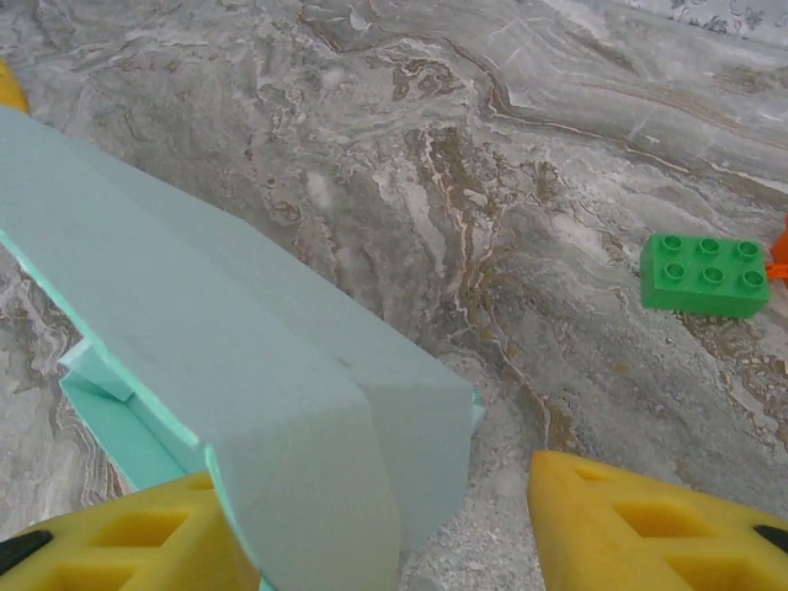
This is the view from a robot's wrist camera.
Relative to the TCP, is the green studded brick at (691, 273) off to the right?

yes

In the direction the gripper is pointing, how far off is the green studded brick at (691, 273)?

Looks like 0.133 meters.

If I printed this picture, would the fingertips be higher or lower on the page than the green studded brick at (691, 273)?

The fingertips are lower in the picture.

